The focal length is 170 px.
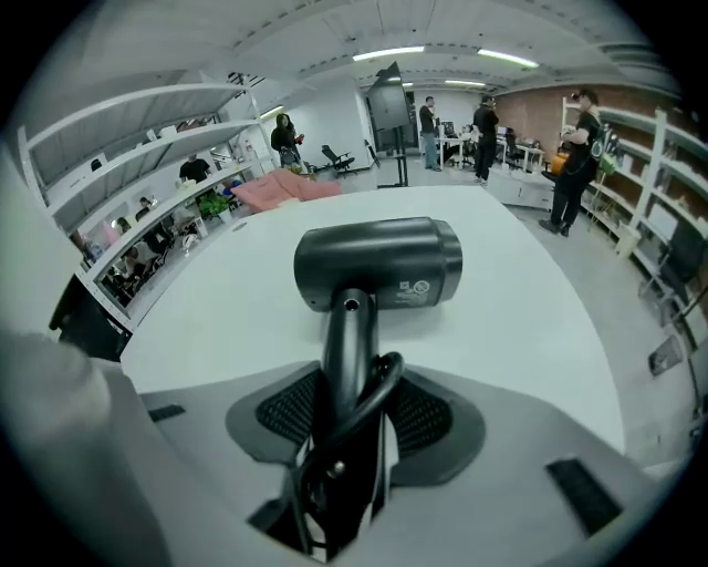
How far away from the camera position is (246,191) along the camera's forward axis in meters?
1.071

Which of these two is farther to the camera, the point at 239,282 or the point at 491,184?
the point at 491,184

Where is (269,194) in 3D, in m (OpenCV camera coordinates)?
(-0.765, -0.754, 1.278)

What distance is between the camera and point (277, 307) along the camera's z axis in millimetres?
176

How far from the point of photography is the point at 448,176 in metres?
2.790

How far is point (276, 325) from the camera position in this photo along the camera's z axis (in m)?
0.159

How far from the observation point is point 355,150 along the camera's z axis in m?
4.008

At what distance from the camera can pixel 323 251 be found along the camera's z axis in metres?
0.117

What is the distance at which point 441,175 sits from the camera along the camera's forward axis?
9.485 ft

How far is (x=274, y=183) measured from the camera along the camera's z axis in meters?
1.336

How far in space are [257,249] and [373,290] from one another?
0.281m

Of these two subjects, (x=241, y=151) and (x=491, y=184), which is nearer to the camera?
(x=241, y=151)

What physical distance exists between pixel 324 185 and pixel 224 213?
898 millimetres

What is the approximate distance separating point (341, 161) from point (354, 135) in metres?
0.850

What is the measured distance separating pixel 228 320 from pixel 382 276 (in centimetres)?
19.8

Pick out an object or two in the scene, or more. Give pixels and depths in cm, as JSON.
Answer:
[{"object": "dark hair dryer", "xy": [381, 263], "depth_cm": 11.0}]

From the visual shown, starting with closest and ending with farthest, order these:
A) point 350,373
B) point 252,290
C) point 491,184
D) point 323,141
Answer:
point 350,373
point 252,290
point 491,184
point 323,141

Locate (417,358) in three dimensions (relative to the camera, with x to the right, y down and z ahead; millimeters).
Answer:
(45, 57, 111)
